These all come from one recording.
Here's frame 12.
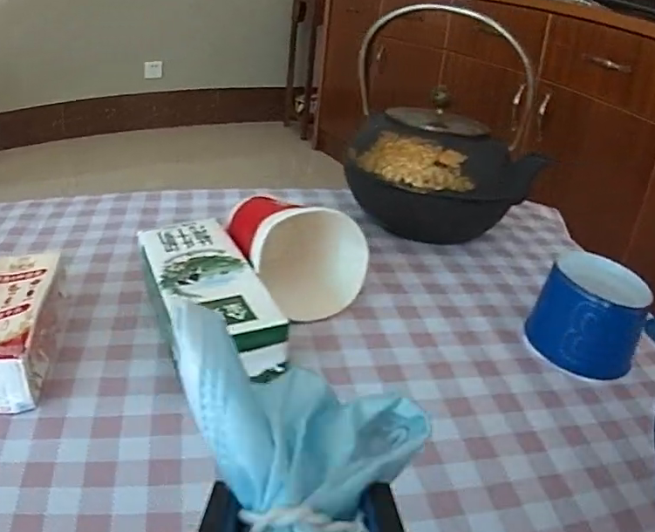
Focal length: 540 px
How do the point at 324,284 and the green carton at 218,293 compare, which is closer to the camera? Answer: green carton at 218,293
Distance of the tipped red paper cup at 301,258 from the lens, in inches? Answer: 12.1
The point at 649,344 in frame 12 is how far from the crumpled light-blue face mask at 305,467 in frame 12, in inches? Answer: 13.4
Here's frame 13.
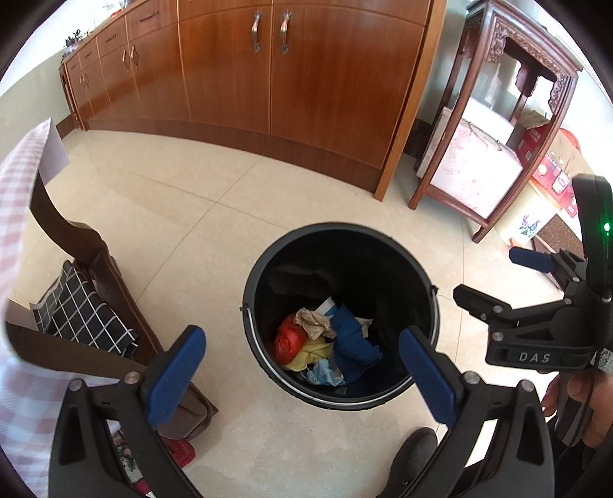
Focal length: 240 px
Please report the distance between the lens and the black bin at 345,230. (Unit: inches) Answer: 12.7
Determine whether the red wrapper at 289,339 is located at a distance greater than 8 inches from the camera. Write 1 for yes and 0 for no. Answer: 1
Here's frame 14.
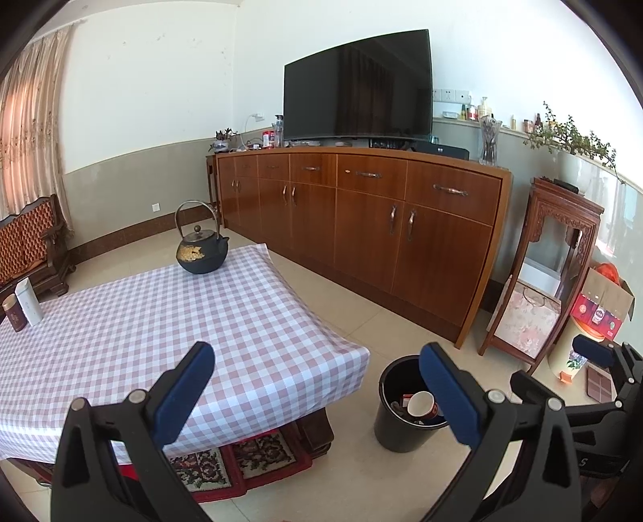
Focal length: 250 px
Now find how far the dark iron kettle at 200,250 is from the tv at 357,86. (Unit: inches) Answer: 51.0
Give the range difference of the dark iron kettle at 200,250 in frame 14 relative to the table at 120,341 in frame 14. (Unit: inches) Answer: 7.7
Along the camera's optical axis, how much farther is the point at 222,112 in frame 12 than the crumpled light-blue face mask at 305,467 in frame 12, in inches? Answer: 98.6
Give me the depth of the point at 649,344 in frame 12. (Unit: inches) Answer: 13.3
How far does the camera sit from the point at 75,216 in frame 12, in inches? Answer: 17.0
